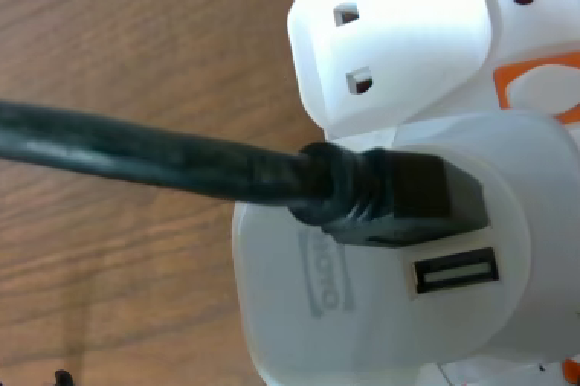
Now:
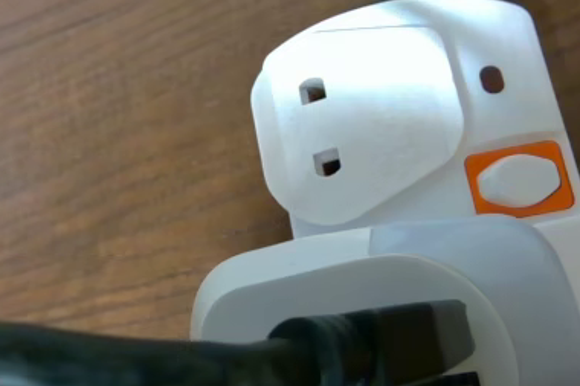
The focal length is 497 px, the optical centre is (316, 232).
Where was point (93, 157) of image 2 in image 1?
[143, 97]
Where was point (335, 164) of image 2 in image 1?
[367, 82]
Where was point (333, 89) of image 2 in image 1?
[365, 10]
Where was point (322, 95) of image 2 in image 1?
[355, 16]
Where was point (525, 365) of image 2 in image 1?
[538, 239]
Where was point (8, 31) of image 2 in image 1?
out of view
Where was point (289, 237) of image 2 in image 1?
hidden
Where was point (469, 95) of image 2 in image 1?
[498, 7]
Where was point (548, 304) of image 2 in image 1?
[563, 185]
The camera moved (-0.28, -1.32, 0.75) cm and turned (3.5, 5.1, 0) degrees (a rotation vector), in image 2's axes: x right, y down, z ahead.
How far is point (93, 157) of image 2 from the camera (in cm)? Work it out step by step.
Same point in image 1: (143, 97)
Lens distortion: small
With the camera's turn undone = (143, 97) rotated by (-3.5, -5.1, 0) degrees = (95, 125)
Parallax in y = 125 − 157 = -32 px
Pixels from centre = 125 − 232 = -107 px
Depth = (focal length × move down − pixels from centre × move ahead) ÷ parallax = (497 × (-1.32) − (-107) × 0.75) ÷ (-32) = (-656.04 − (-80.25)) ÷ (-32) = -575.79 ÷ (-32) = 18.0 cm
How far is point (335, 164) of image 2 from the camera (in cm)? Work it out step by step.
Same point in image 1: (367, 82)
Lens distortion: small
With the camera's turn undone = (367, 82) rotated by (-3.5, -5.1, 0) degrees = (322, 115)
Parallax in y = 115 − 164 = -49 px
Pixels from centre = 115 − 232 = -117 px
Depth = (focal length × move down − pixels from centre × move ahead) ÷ parallax = (497 × (-1.32) − (-117) × 0.75) ÷ (-49) = (-656.04 − (-87.75)) ÷ (-49) = -568.29 ÷ (-49) = 11.6 cm
